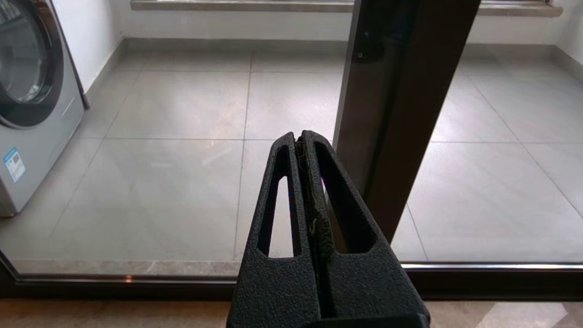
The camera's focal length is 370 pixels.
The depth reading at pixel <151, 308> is 3 feet.
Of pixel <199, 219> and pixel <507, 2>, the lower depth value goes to pixel <199, 219>.
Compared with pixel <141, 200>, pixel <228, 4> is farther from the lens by 2 feet.
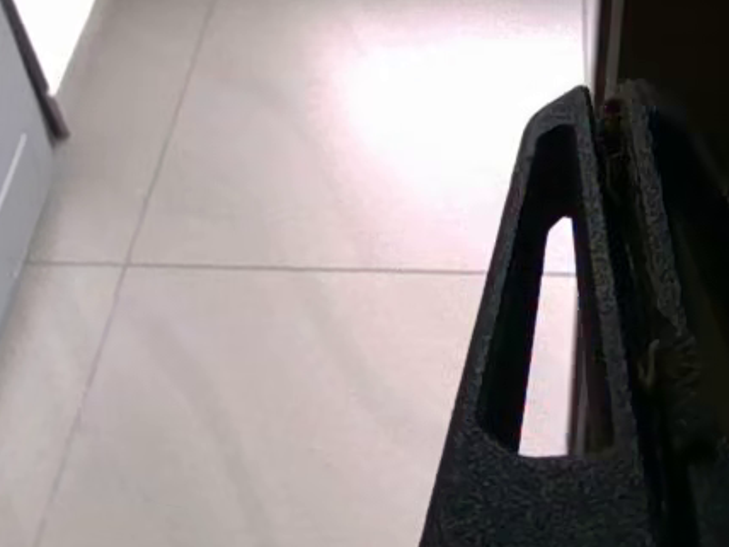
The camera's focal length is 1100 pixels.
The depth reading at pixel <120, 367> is 5 feet.
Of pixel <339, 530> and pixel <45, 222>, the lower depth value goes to pixel <339, 530>.
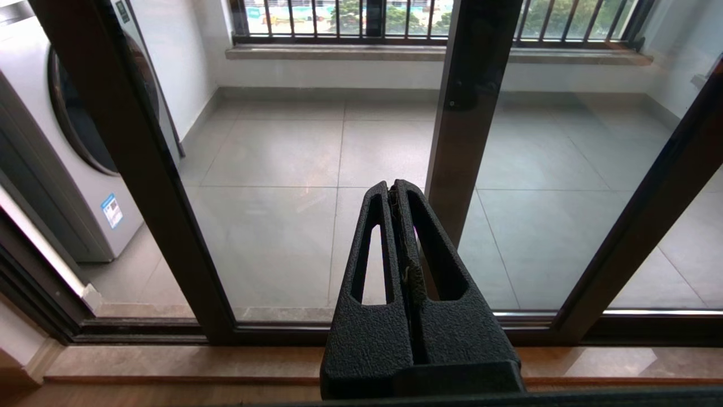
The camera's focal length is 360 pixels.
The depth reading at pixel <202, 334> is 3 feet.
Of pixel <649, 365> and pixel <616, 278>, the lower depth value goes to pixel <616, 278>.
